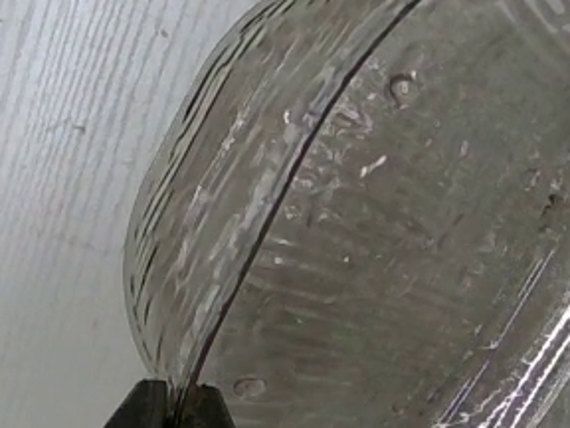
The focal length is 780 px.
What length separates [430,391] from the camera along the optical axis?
0.22 m

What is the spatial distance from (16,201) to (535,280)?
14.9cm

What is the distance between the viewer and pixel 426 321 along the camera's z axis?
21.8cm

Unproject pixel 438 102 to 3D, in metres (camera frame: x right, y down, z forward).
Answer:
(0.040, -0.029, 0.214)

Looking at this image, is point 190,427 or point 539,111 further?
point 539,111

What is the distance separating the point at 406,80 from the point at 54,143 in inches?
3.88

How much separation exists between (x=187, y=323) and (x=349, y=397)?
4.9cm

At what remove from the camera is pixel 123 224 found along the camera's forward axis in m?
0.23

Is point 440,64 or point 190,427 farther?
point 440,64

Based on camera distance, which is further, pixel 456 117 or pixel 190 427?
pixel 456 117

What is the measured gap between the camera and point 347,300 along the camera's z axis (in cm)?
21.1

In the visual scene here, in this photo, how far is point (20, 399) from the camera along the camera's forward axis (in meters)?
0.23

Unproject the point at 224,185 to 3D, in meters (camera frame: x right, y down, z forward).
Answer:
(-0.017, -0.007, 0.215)

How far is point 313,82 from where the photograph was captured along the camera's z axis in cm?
21.4

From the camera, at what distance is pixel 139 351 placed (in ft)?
0.75

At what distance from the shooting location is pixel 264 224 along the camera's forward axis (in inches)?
8.22

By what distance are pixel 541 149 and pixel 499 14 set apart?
3.7 centimetres

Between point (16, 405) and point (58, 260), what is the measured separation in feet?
0.16

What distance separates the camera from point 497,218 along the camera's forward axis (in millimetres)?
218

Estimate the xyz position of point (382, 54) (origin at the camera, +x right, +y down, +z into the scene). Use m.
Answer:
(0.025, -0.041, 0.212)
